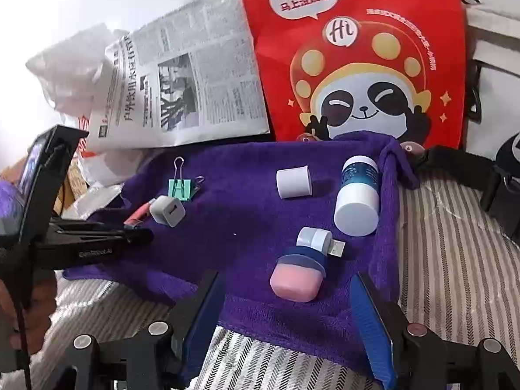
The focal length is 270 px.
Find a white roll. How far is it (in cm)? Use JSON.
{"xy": [293, 181], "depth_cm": 25.8}
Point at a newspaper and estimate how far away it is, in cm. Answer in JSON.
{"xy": [178, 80], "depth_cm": 31.8}
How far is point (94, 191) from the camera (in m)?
0.44
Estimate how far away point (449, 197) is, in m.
0.23
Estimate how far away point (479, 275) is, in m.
0.16
